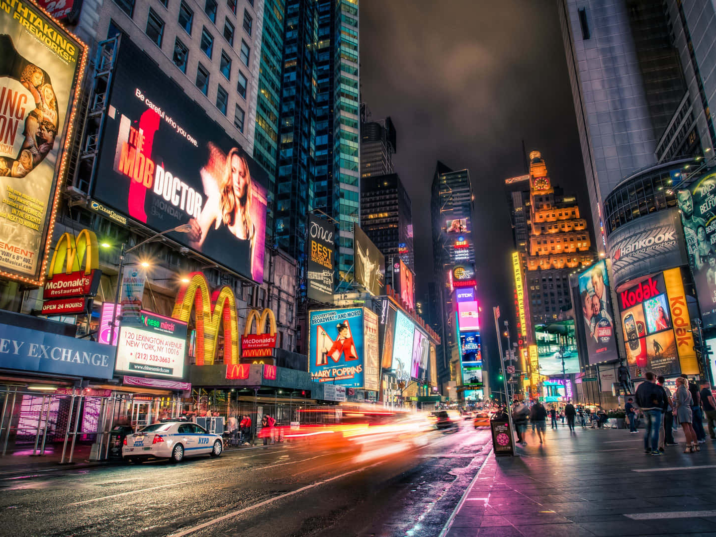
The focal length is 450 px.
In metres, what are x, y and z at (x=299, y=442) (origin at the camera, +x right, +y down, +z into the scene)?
(-3.80, 11.17, 28.80)

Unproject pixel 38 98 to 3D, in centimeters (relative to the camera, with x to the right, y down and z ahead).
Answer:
(-1388, -737, 1909)

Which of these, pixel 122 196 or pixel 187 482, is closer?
pixel 187 482

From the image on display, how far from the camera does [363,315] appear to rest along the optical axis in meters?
56.4

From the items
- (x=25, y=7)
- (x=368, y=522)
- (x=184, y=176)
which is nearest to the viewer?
(x=368, y=522)

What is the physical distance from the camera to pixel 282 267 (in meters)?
47.3

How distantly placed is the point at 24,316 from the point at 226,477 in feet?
39.9

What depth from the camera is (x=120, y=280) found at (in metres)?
18.9

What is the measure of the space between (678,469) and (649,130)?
88.4m

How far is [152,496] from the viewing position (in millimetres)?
8287

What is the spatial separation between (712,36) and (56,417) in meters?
73.3

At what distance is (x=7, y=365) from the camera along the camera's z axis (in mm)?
15718

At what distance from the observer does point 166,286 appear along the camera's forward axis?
28.6 metres

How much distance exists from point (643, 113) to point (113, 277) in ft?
295

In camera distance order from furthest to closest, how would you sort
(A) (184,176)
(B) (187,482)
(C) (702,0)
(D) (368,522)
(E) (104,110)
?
(C) (702,0) → (A) (184,176) → (E) (104,110) → (B) (187,482) → (D) (368,522)

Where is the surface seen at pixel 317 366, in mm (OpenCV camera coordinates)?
(-5050, 12014, 54863)

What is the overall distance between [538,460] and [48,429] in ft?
74.7

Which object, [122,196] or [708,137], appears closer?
[122,196]

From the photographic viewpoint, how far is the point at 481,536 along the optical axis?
4911 mm

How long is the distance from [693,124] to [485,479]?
75933mm

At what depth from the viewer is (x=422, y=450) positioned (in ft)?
61.9

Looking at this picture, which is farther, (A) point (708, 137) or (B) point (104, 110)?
(A) point (708, 137)

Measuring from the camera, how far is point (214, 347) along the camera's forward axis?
29.7 meters
